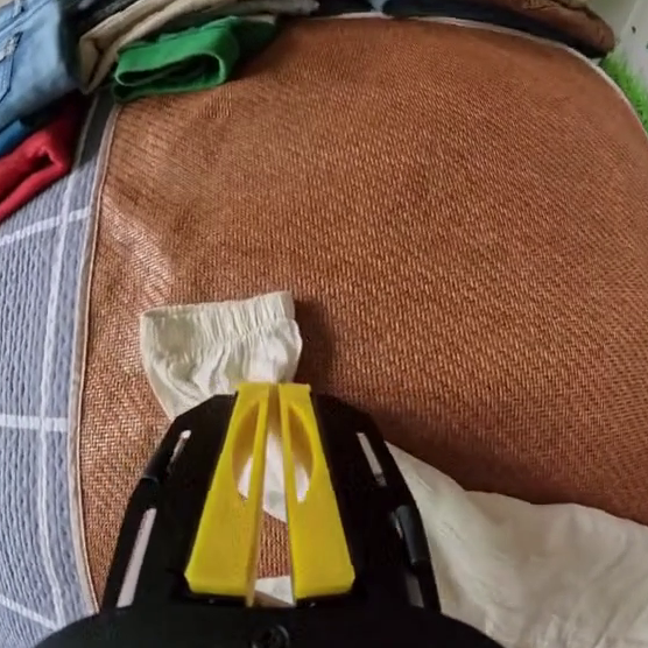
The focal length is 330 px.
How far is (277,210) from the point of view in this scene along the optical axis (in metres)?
0.317

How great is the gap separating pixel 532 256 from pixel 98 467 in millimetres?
481

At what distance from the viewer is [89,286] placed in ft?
0.989

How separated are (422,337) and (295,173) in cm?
20.7

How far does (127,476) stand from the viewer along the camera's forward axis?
247 mm

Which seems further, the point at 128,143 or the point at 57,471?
the point at 128,143

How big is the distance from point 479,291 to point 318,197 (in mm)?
175

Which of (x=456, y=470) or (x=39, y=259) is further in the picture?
(x=39, y=259)

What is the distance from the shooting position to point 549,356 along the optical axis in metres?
0.271

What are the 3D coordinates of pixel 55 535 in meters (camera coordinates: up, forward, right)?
(-0.219, 0.222, -0.289)

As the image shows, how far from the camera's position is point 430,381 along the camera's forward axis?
269 mm

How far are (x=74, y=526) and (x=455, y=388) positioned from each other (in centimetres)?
40.1

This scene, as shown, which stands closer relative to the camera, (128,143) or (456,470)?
(456,470)

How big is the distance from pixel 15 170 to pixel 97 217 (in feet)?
0.633

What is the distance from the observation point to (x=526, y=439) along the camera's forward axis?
25.1cm

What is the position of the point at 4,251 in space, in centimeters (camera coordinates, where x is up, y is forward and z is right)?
(13.5, 32.8, -45.1)

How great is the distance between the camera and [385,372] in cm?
27.2

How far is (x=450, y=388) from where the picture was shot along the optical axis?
266mm

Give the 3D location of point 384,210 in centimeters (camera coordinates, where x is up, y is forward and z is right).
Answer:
(11.1, 31.5, 6.0)

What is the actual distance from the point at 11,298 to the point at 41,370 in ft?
0.443

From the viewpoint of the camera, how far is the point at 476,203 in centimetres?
31.7
